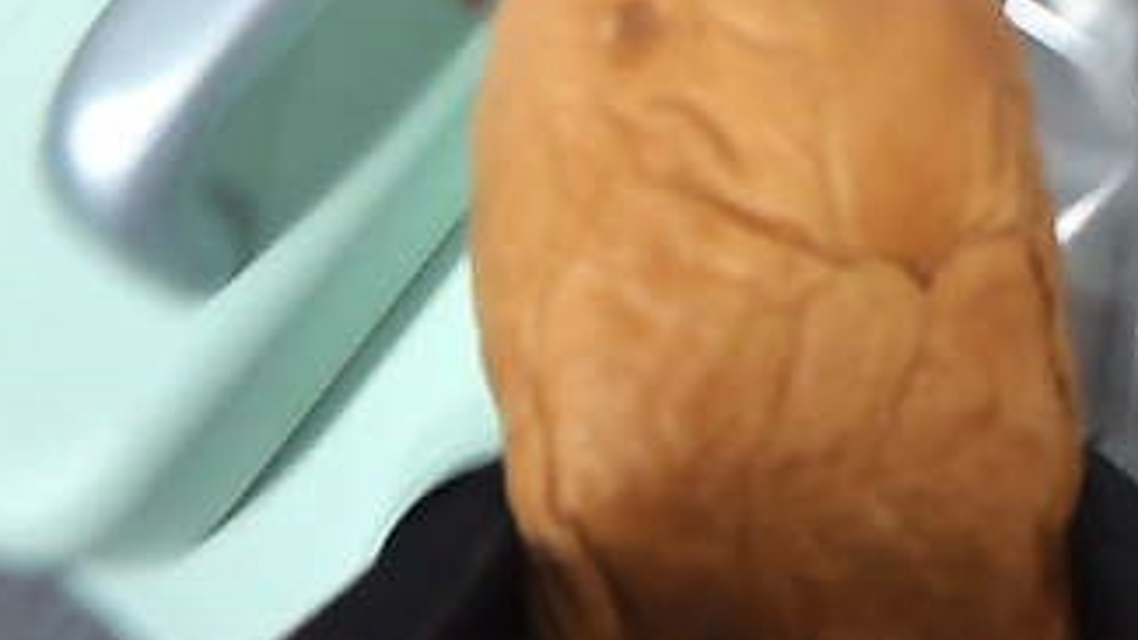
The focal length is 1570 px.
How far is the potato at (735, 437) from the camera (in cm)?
11.1
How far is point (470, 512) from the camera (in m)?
0.110
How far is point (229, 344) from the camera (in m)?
0.247
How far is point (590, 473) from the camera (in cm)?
10.5
